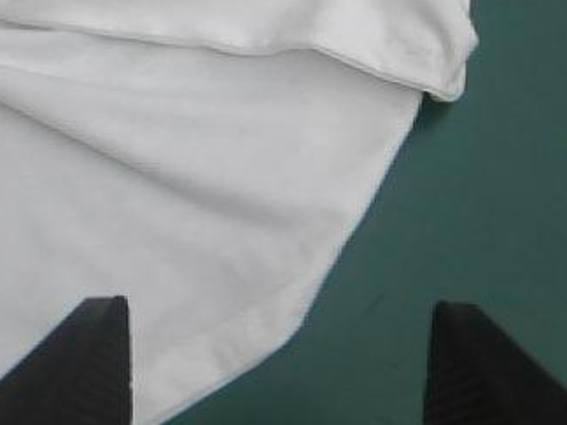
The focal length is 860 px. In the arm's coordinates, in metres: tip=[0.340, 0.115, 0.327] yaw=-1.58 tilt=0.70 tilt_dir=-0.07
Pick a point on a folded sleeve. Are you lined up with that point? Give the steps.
Folded sleeve: pixel (289, 2)
Going straight down, the gripper lands at: (232, 409)
Offset right in the image ≈ 0.018 m
Offset up in the image ≈ 0.170 m
Image right, in the arm's axes = (cos(yaw), sin(yaw)) = (cos(-1.58), sin(-1.58)) = (-0.009, -1.000)
Image up, in the arm's axes = (-sin(yaw), cos(yaw)) = (1.000, -0.009)
Move = offset right × image right + offset up × image up = 0.018 × (-0.009, -1.000) + 0.170 × (1.000, -0.009) = (0.170, -0.020) m
Goal = tip + move = (0.340, 0.115) + (0.170, -0.020) = (0.510, 0.095) m
Length of the move = √(0.170² + (-0.020)²) = 0.171 m
Lined up (within 0.02 m)? 0.171 ≥ 0.02, so no
